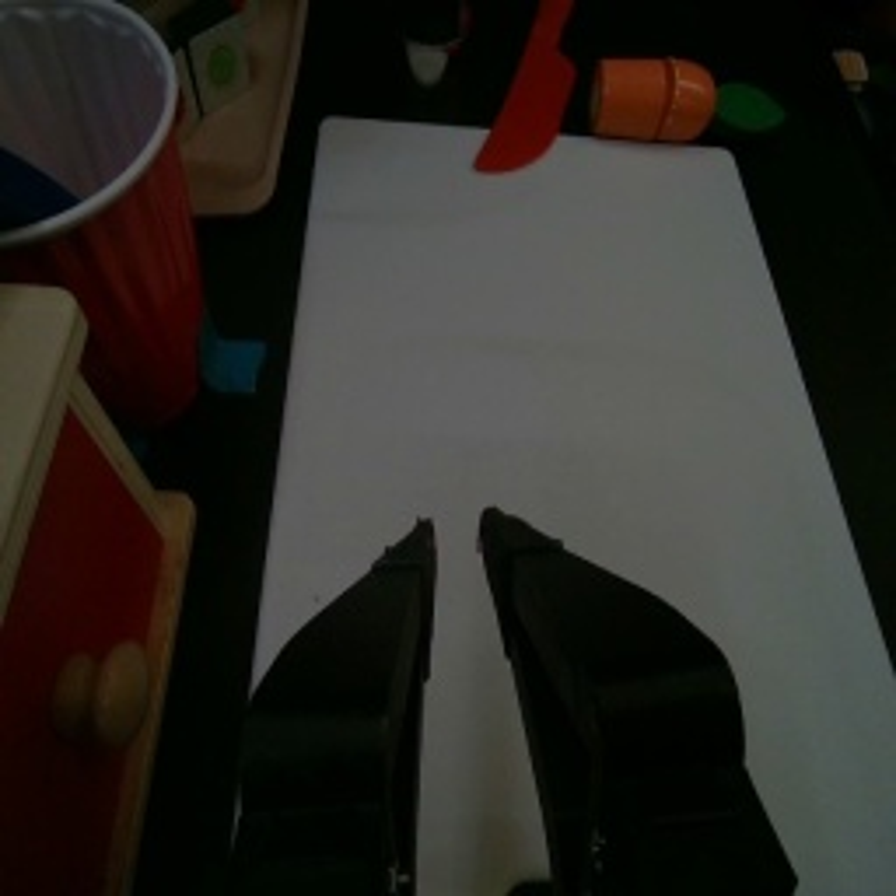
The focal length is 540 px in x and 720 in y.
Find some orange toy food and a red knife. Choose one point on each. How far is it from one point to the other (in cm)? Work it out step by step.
Orange toy food: pixel (656, 99), depth ≈ 30.2 cm
Red knife: pixel (530, 89), depth ≈ 33.1 cm
Gap across the image ≈ 7.0 cm
Depth gap = 33.1 − 30.2 = 2.9 cm
Total distance = √(gap across the image² + depth gap²) = √(7.0² + 2.9²) = 7.6 cm
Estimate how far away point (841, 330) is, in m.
0.280
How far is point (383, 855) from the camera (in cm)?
6.6
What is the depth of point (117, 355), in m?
0.192
